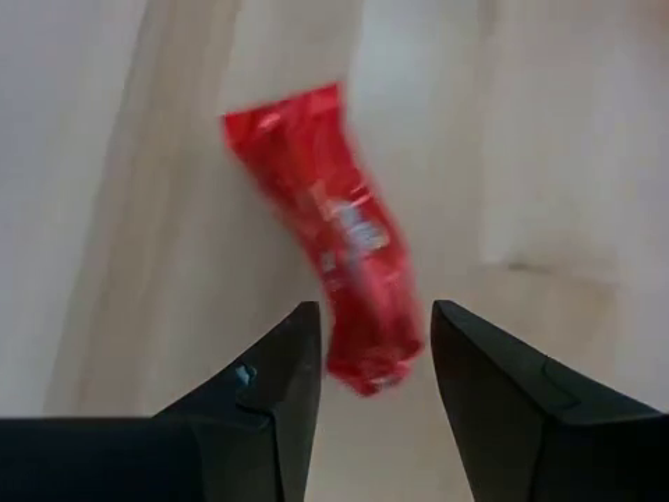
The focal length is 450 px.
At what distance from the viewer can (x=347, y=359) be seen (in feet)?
0.379

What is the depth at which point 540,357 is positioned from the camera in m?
0.076

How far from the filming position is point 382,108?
14.8 centimetres

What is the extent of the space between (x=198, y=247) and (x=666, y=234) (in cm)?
14.2

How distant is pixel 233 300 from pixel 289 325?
0.051 metres

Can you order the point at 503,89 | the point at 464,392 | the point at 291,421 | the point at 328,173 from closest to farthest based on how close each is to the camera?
1. the point at 291,421
2. the point at 464,392
3. the point at 328,173
4. the point at 503,89

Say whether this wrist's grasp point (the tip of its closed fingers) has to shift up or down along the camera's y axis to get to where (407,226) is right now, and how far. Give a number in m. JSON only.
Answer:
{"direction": "up", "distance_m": 0.025}

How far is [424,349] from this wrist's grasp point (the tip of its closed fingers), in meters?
0.026

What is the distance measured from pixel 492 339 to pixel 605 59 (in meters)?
0.120

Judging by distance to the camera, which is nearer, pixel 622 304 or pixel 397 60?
pixel 622 304

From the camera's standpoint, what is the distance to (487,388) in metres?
0.077

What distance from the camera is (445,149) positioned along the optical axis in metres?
0.143

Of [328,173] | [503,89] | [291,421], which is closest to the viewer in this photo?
[291,421]

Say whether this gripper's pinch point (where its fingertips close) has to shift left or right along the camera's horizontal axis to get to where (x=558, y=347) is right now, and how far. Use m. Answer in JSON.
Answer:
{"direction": "right", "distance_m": 0.051}

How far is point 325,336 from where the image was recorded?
130mm

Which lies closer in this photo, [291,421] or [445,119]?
[291,421]

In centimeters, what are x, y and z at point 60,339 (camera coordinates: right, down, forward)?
(-8.1, 2.6, 13.6)

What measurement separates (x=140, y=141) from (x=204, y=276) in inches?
2.00

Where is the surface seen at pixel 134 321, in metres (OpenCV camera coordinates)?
(-0.059, 0.021, 0.136)

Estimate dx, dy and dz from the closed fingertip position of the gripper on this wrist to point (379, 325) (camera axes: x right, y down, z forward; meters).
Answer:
(-0.002, 0.001, 0.006)

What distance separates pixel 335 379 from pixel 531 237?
72 mm

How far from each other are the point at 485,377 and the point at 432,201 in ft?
0.237

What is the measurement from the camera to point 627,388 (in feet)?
0.410

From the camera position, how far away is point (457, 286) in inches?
5.26

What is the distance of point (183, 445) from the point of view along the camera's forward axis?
3.5 centimetres

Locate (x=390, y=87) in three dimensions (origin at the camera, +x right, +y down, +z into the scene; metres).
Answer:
(0.019, -0.054, 0.149)
